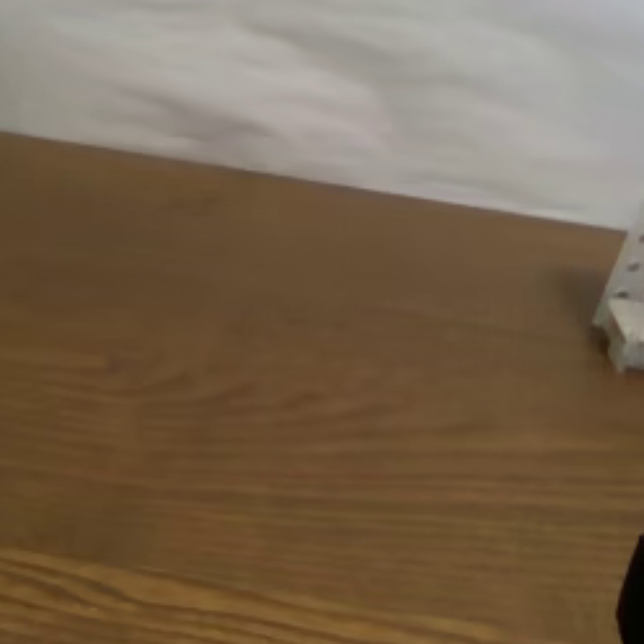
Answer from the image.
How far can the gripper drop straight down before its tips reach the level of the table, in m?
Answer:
0.172 metres.
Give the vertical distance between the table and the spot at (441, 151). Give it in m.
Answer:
0.038 metres.
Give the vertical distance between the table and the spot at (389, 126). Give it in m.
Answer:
0.051 metres.
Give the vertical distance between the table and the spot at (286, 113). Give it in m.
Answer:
0.048 metres.
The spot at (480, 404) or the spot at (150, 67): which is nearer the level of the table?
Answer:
The spot at (480, 404).
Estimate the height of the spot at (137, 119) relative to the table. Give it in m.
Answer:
0.026 metres.
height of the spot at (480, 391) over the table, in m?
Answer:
0.000 metres.
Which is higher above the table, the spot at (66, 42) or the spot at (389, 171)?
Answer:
The spot at (66, 42).
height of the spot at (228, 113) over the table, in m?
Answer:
0.041 metres.
